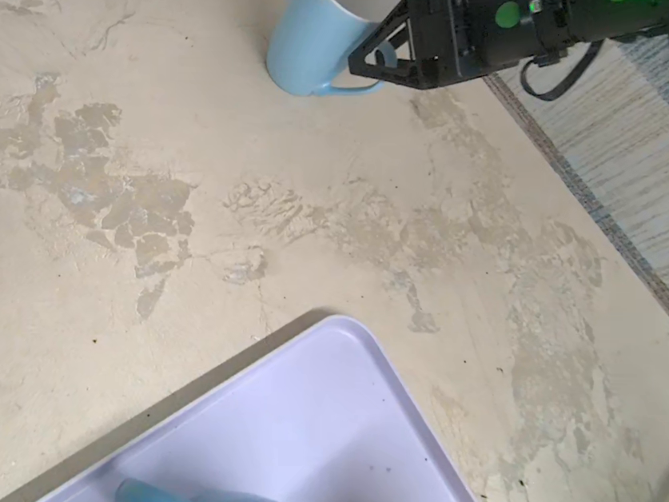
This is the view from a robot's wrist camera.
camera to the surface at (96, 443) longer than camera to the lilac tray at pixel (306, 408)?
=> nope
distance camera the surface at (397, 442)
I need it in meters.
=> ~0.427 m
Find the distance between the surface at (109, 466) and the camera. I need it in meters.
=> ~0.297 m
